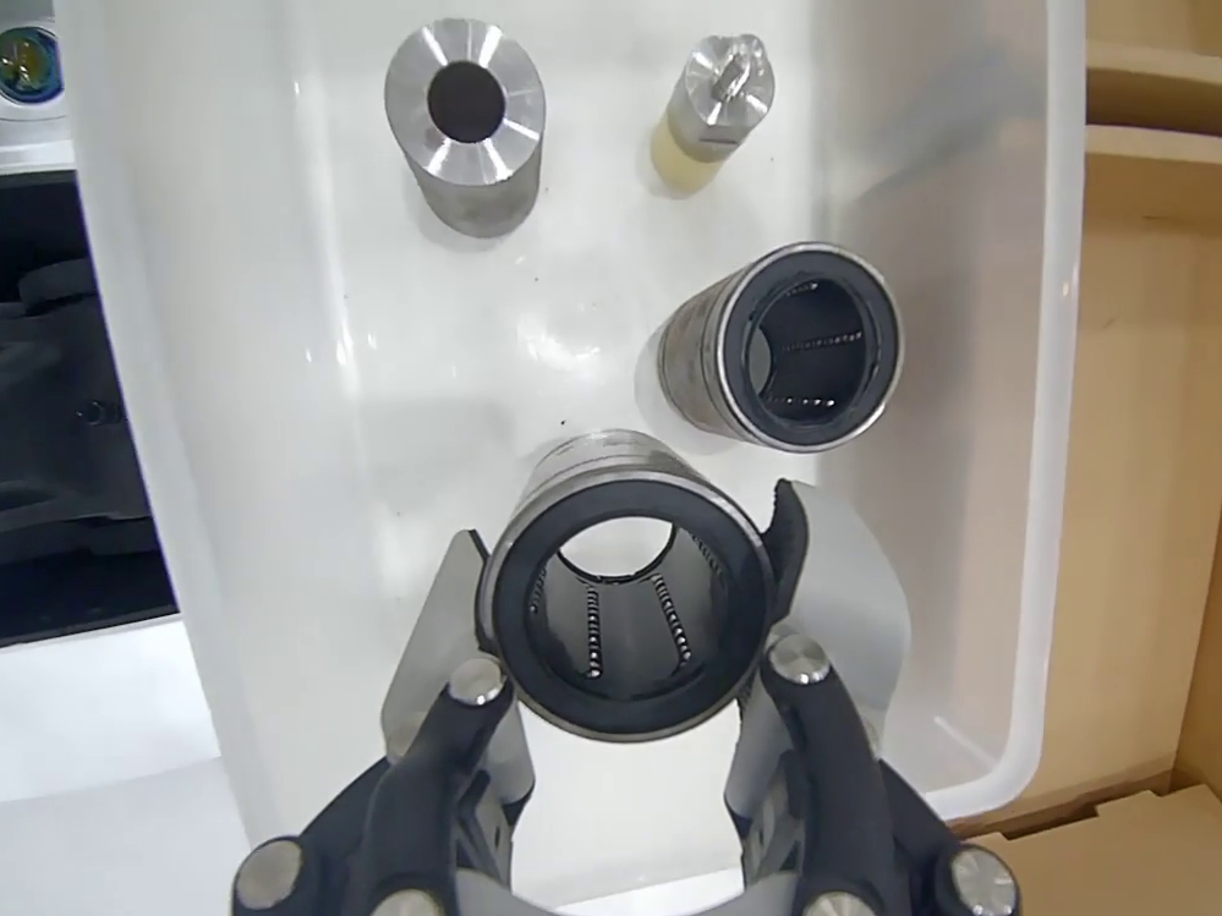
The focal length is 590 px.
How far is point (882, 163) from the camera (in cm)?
17.5
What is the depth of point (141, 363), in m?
0.10
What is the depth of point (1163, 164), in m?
0.16
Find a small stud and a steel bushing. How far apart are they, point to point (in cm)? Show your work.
Small stud: at (722, 99), depth ≈ 15.1 cm
Steel bushing: at (469, 138), depth ≈ 14.3 cm
Gap across the image ≈ 6.6 cm
Depth gap = 15.1 - 14.3 = 0.8 cm
Distance = √(gap across the image² + depth gap²) = √(6.6² + 0.8²) = 6.6 cm
